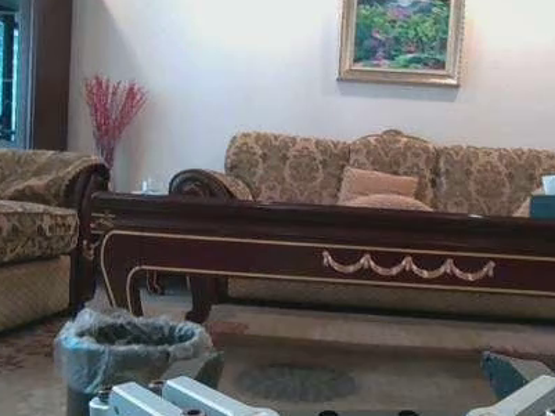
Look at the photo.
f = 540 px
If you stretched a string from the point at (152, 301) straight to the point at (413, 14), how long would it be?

243 cm

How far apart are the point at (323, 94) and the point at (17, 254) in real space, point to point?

234 cm

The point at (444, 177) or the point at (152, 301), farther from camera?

The point at (444, 177)

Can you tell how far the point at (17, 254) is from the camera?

179 cm

